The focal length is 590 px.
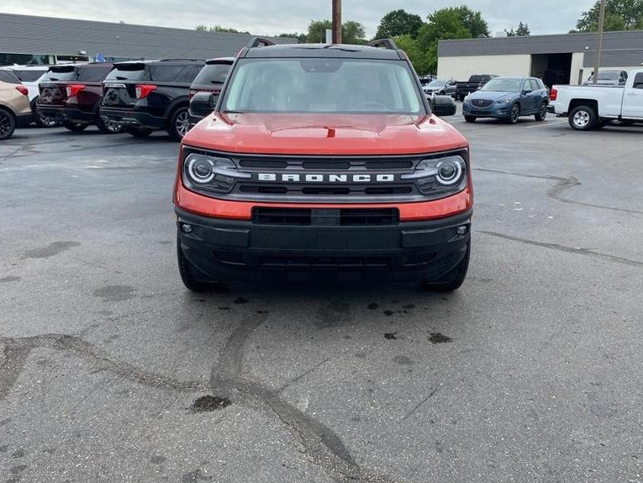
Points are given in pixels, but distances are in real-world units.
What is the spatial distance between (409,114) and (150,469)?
10.5 feet

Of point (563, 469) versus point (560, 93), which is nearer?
point (563, 469)

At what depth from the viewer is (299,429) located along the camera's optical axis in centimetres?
283

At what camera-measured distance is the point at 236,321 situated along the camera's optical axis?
4039 millimetres

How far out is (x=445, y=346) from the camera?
12.2 feet

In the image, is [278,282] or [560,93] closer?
[278,282]

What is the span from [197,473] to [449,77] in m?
64.8

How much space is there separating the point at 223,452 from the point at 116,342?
1.39 m

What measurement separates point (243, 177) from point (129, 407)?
1446 millimetres

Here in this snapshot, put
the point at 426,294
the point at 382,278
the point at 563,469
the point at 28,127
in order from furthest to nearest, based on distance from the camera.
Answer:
the point at 28,127 > the point at 426,294 > the point at 382,278 > the point at 563,469

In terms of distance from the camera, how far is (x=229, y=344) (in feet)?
12.1

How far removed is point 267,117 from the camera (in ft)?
14.0

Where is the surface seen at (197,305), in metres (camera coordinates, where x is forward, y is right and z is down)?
(4.31, -0.90, 0.46)

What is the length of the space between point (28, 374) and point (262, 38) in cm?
446

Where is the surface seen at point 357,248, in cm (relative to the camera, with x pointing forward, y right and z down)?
(349, 21, 4)

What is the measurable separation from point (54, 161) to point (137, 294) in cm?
803

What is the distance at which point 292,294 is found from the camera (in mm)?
4489

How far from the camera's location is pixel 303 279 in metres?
3.69

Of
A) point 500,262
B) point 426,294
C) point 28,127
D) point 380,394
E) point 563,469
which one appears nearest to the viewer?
point 563,469

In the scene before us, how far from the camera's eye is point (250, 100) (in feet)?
15.6

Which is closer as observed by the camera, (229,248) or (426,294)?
(229,248)

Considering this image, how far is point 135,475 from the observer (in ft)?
8.17

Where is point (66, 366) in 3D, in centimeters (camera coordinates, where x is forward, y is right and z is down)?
(339, -146, 72)
